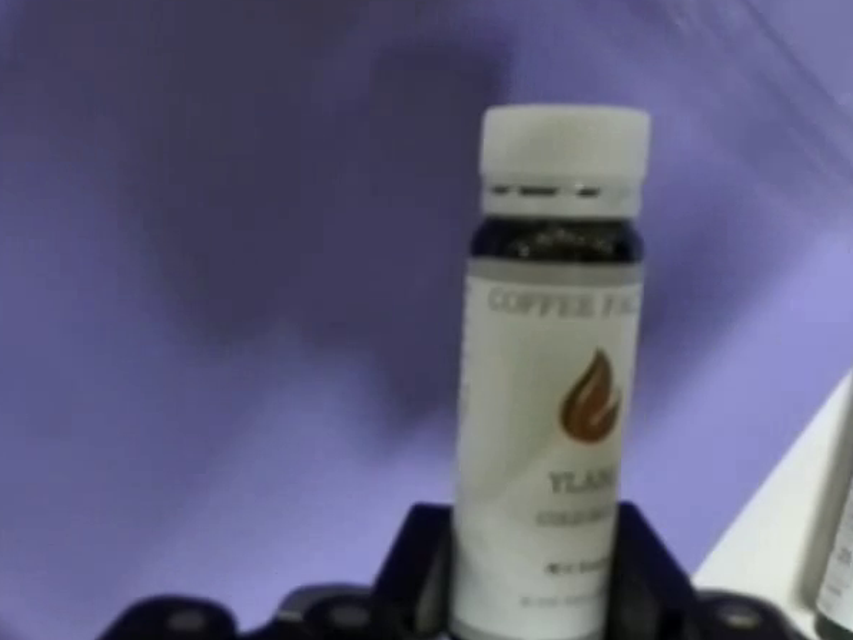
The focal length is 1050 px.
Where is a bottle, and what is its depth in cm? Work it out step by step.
Pixel: (547, 421)
Opposite edges: (460, 383), (630, 394)
Size in pixels = sqrt((630 - 460)**2 + (394 - 383)**2) = 170 px
Actual size ~ 2.3 cm
Depth = focal length * actual size / size in pixels = 1050 * 2.3 / 170 = 14.2 cm
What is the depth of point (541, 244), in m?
0.138
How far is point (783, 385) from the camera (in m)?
0.211
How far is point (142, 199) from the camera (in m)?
0.189
